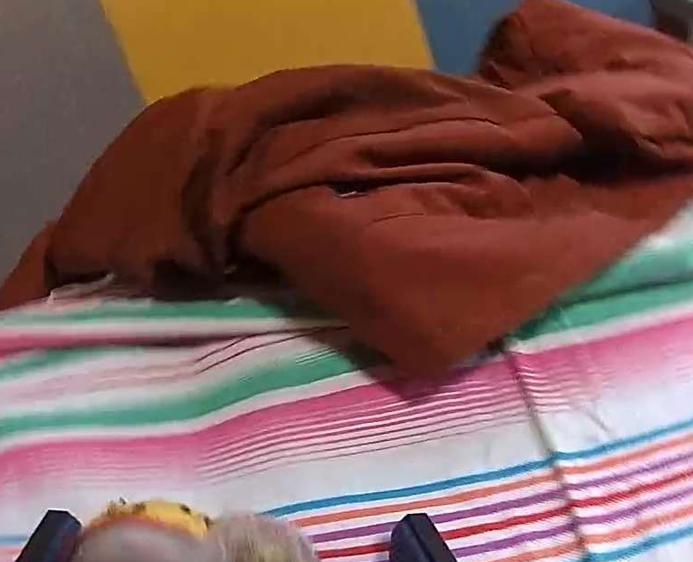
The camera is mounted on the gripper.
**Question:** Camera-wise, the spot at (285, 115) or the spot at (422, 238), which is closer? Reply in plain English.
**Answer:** The spot at (422, 238) is closer.

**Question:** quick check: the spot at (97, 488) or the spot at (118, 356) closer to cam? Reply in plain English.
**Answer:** Closer: the spot at (97, 488)

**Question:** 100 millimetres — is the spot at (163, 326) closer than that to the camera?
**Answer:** no

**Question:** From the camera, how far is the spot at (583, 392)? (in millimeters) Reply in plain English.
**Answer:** Estimated at 150 millimetres.

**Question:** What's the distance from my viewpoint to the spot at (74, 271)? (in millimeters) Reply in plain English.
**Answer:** The depth is 258 millimetres.

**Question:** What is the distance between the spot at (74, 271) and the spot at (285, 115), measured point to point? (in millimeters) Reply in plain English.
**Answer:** I get 143 millimetres.

